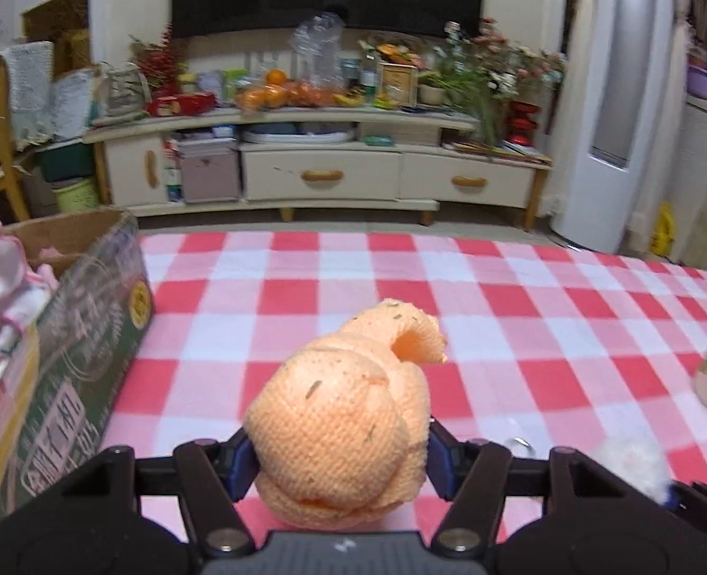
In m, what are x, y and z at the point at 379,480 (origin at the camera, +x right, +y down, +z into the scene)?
(0.008, 0.056, 0.105)

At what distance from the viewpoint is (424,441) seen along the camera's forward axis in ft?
0.385

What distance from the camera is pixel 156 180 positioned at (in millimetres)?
1183

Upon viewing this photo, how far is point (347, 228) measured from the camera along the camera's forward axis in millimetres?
1318

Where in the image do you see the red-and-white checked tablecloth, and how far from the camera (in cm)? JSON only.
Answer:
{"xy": [505, 332], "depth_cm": 30.6}

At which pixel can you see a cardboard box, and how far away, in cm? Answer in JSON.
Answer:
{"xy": [83, 342], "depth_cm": 18.2}

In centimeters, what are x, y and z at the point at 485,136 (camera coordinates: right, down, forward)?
(44.9, -52.5, 123.5)

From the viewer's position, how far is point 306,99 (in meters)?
1.108

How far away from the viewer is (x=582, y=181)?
121.5 centimetres

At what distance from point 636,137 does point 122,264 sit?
1.475 m

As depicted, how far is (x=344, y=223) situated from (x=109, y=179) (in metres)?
0.851

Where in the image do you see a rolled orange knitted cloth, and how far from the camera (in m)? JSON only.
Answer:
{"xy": [341, 416], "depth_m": 0.105}

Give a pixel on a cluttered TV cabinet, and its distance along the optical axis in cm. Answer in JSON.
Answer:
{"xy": [320, 168], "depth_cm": 121.7}

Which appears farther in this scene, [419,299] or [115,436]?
[419,299]

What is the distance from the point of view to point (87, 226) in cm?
25.1

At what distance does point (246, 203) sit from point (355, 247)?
3.115 ft

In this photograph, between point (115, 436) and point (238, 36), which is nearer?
point (115, 436)

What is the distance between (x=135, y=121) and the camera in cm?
107.7

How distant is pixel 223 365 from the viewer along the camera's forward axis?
0.851ft

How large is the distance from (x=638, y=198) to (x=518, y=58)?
2.221 ft

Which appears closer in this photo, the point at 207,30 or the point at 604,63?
the point at 604,63
